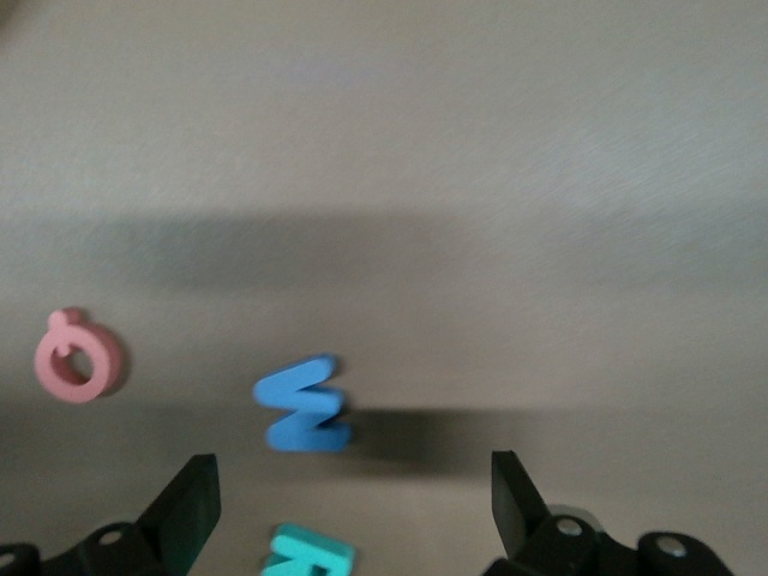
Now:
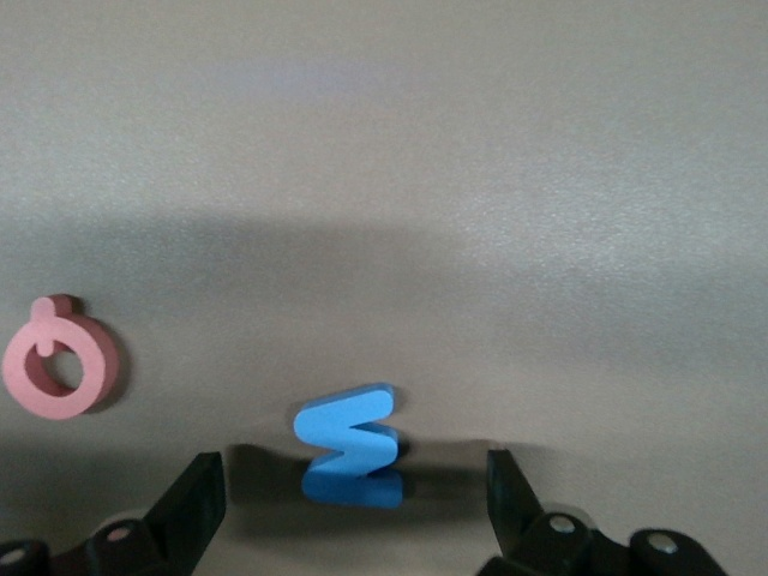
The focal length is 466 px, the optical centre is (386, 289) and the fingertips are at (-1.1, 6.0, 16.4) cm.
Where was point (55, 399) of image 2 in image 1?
[75, 387]
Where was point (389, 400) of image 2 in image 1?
[328, 366]
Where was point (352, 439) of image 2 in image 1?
[301, 400]
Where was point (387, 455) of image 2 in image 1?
[329, 410]
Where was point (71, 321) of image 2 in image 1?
[80, 327]
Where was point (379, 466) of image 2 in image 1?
[324, 419]
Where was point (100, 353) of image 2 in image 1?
[104, 350]
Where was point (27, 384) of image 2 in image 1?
[53, 377]
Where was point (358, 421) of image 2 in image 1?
[304, 385]
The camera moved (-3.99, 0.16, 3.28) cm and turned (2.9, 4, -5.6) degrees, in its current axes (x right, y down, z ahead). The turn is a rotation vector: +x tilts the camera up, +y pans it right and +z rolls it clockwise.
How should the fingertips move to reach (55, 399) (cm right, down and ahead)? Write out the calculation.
In image 1: (75, 387)
Lens distortion: small
Without the rotation = (75, 387) rotated by (-2.9, -4, 5.6) degrees = (12, 383)
Disparity in x = 12 - 55 = -43 px
Pixels from centre = 12 - 386 = -374 px
Depth = (focal length * move right - pixels from centre * move ahead) / disparity = (466 * (-3.99) - (-374) * 3.28) / (-43) = (-1859.34 - (-1226.72)) / (-43) = -632.62 / (-43) = 14.7 cm
Right of the camera: about -10.6 cm
Down from the camera: about 3.5 cm
Offset = (right, down, depth) - fingertips = (-10.6, 3.5, 14.7) - (-1.1, 6.0, 16.4) = (-9.5, -2.5, -1.7) cm
Between the fingers? no
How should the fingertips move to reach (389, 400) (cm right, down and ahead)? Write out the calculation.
In image 1: (328, 366)
Lens distortion: small
Without the rotation = (328, 366) rotated by (-2.9, -4, 5.6) degrees = (285, 384)
Disparity in x = 285 - 389 = -104 px
Pixels from centre = 285 - 386 = -101 px
Depth = (focal length * move right - pixels from centre * move ahead) / disparity = (466 * (-3.99) - (-101) * 3.28) / (-104) = (-1859.34 - (-331.28)) / (-104) = -1528.06 / (-104) = 14.7 cm
Right of the camera = (x - centre x) * depth / focal length = (389 - 386) * 14.7 / 466 = 0.1 cm
Down from the camera = (y - centre y) * depth / focal length = (400 - 289) * 14.7 / 466 = 3.5 cm
Offset = (right, down, depth) - fingertips = (0.1, 3.5, 14.7) - (-1.1, 6.0, 16.4) = (1.2, -2.5, -1.7) cm
Between the fingers? no
